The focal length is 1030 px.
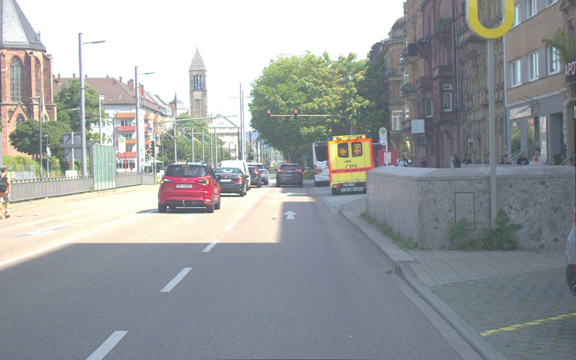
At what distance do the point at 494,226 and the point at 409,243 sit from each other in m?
1.79

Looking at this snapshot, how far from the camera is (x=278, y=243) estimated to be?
20.2 meters

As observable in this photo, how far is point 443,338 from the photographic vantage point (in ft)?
29.6

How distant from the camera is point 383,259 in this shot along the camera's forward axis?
54.6ft

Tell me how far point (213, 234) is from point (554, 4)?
35008 millimetres

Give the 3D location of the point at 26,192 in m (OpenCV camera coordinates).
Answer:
(-10.61, 0.66, 42.05)

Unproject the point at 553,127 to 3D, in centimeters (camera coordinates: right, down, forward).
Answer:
(1388, -250, 5327)

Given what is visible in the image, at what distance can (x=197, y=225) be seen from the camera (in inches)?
1029

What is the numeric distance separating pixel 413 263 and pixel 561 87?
39.3 metres

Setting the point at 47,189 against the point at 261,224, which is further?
the point at 47,189

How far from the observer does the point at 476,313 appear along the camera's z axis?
411 inches

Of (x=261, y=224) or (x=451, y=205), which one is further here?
(x=261, y=224)

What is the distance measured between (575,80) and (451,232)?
33730mm

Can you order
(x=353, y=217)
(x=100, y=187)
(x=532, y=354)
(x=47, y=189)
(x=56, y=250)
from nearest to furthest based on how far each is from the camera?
1. (x=532, y=354)
2. (x=56, y=250)
3. (x=353, y=217)
4. (x=47, y=189)
5. (x=100, y=187)

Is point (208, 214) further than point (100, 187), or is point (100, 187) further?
point (100, 187)

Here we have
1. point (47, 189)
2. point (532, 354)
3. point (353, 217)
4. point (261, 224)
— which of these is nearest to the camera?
point (532, 354)

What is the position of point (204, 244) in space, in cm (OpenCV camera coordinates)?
(-160, 132, 2014)

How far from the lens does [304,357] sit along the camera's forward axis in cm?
815

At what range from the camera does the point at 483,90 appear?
73.6 m

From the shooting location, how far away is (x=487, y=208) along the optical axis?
1690 cm

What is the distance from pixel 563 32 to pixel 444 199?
2995cm

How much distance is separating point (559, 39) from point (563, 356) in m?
37.8

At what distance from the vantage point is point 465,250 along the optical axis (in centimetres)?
1670
